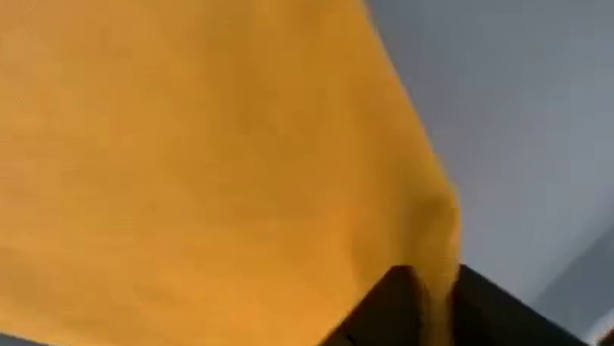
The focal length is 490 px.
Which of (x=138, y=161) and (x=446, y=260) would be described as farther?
(x=138, y=161)

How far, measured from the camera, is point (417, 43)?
12.8 cm

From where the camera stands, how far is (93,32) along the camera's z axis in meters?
0.099

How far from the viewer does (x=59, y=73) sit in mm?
102

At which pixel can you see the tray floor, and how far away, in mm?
(575, 114), 150 mm

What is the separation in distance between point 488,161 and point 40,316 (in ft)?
0.438

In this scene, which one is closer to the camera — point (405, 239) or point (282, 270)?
point (405, 239)

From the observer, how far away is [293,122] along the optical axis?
0.118m

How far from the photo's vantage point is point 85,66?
0.102m

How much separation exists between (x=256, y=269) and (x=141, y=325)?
0.034 meters

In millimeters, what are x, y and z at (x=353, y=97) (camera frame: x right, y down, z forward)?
(11, -17, 115)

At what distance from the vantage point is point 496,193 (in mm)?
162

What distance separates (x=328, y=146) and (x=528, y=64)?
0.067m

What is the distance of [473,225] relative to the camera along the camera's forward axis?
16.7 cm

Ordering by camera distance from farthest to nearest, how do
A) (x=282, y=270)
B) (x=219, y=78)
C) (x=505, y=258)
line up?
(x=505, y=258) → (x=282, y=270) → (x=219, y=78)

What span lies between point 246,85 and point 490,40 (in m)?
0.069

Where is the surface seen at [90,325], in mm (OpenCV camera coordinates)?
(-56, 40, 136)

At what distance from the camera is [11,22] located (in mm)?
96
